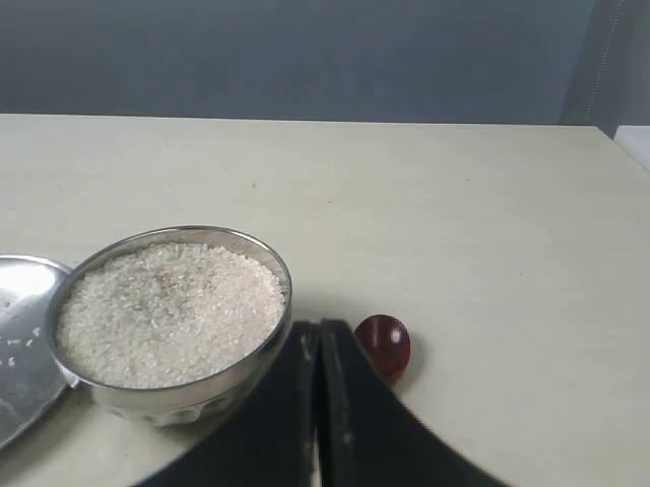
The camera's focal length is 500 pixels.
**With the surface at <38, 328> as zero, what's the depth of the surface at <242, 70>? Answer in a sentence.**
From the viewpoint, the surface at <242, 70> is farther than the surface at <38, 328> by approximately 527mm.

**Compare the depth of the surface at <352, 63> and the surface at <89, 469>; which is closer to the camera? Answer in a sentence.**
Between the surface at <89, 469> and the surface at <352, 63>, the nearer to the camera turns out to be the surface at <89, 469>.

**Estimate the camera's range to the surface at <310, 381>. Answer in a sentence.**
The camera is separated from the surface at <310, 381> by 87mm.

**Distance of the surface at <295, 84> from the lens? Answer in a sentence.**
Relative to the camera, the surface at <295, 84> sits at a depth of 900mm.

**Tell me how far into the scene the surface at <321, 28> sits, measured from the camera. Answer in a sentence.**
As far as I can tell, the surface at <321, 28> is 849mm from the camera.

